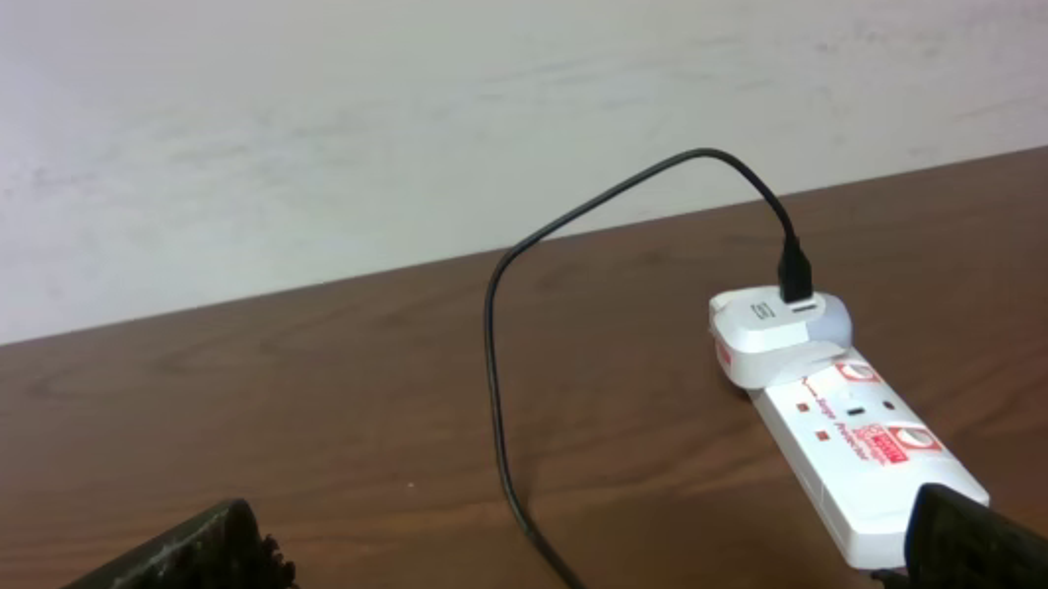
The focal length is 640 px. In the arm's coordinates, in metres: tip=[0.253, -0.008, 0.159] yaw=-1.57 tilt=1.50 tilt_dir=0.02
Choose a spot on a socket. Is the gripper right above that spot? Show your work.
Socket: at (851, 452)
Where the gripper would land: below the picture
Gap right in the picture ~ 0.106 m
Gap up in the picture ~ 0.166 m
Picture right, in the arm's axes = (cos(yaw), sin(yaw)) = (cos(-1.57), sin(-1.57)) = (0.001, -1.000)
Picture up, in the arm's axes = (-sin(yaw), cos(yaw)) = (1.000, 0.001)
Move = gap right * picture right + gap up * picture up = 0.106 * (0.001, -1.000) + 0.166 * (1.000, 0.001) = (0.166, -0.106) m
Goal = tip + move = (0.253, -0.008) + (0.166, -0.106) = (0.419, -0.114) m
Distance to move = sqrt(0.166**2 + (-0.106)**2) = 0.197 m
Lined up (within 0.02 m)? 0.197 >= 0.02, so no
